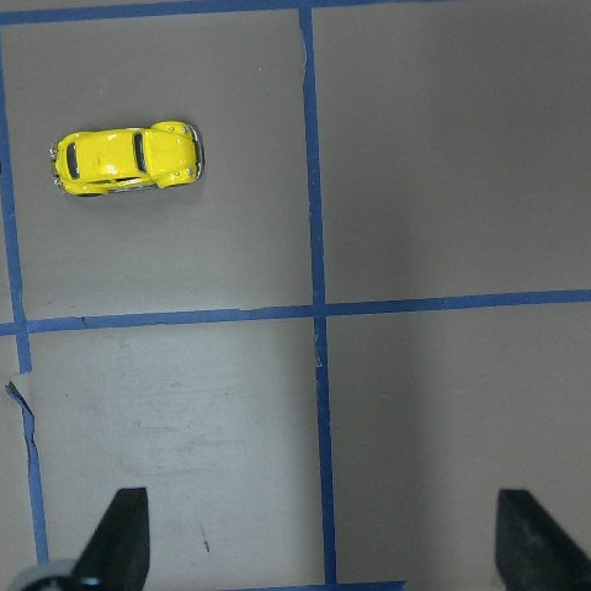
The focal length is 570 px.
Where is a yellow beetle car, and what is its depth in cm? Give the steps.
Pixel: (94, 163)
Edge pixels: (52, 168), (201, 149)
Size in pixels = √((201 - 52)² + (168 - 149)²) = 150 px
Actual size ≈ 11.3 cm
Distance = focal length × actual size / size in pixels = 570 × 11.3 / 150 = 42.9 cm
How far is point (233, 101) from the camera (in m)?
0.445
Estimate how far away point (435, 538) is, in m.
0.483
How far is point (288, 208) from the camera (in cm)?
45.4
